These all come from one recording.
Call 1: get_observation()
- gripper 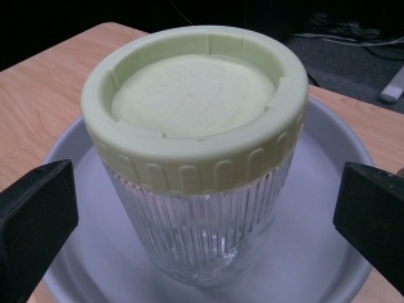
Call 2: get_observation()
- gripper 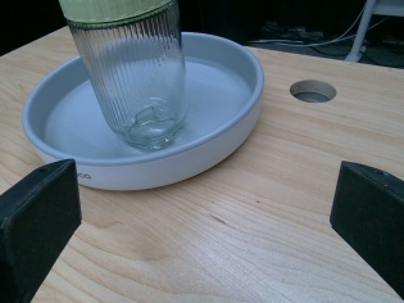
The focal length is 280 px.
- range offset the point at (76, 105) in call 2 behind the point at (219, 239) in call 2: 0.126 meters.
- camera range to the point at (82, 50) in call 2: 0.186 meters.
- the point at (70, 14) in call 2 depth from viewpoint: 0.169 meters.
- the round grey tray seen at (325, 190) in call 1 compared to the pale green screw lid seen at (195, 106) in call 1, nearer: The pale green screw lid.
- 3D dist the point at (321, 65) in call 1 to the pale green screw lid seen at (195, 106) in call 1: 1.533 meters.
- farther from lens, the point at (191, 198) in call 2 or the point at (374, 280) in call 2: The point at (191, 198) in call 2.
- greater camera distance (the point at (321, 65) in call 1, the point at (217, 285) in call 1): The point at (321, 65) in call 1.
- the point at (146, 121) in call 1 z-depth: 0.097 meters.
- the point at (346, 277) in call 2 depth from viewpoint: 0.180 meters.
